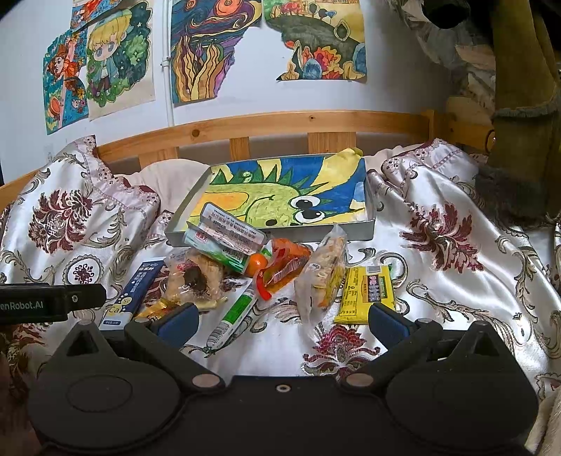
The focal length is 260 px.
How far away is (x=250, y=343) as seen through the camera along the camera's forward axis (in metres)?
0.223

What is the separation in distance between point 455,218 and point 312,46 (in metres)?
0.536

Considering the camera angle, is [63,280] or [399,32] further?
[399,32]

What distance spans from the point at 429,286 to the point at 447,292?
2.4 cm

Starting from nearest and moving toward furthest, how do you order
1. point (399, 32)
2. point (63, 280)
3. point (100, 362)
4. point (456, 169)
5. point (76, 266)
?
point (100, 362)
point (63, 280)
point (76, 266)
point (456, 169)
point (399, 32)

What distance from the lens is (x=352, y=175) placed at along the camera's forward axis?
0.503 metres

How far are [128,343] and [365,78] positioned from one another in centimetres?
72.5

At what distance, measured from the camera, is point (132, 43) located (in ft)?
1.616

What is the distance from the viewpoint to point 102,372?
0.161 ft

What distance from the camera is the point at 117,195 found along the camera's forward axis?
1.602 ft

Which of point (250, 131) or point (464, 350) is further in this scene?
point (250, 131)

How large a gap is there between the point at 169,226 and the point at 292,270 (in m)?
0.256

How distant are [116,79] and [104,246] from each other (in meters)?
0.539

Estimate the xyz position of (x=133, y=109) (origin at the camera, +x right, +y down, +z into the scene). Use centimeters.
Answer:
(-43.1, -38.2, 59.0)

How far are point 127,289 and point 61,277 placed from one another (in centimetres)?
12.2

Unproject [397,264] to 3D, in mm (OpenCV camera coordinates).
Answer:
(133, 25, 288)

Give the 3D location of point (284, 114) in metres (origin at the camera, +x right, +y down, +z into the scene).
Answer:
(0.002, -0.296, 0.555)

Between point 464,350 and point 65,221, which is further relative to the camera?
point 65,221

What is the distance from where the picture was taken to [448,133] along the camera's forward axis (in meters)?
0.526

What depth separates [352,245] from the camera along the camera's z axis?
0.370m

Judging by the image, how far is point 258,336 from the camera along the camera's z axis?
0.225 m

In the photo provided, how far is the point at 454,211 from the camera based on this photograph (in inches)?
12.65

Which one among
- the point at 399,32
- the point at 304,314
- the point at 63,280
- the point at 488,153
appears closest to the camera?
the point at 304,314
